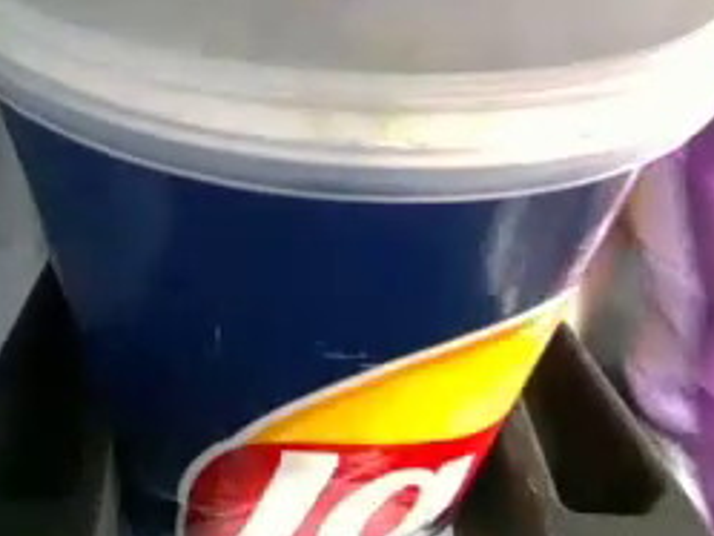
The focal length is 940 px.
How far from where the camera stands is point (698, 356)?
287mm

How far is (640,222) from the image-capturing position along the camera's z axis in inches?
11.10

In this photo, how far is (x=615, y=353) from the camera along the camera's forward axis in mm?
314

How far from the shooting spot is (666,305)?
0.945ft

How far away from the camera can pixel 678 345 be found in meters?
0.29

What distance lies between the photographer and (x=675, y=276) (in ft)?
0.92

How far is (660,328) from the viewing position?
0.29m
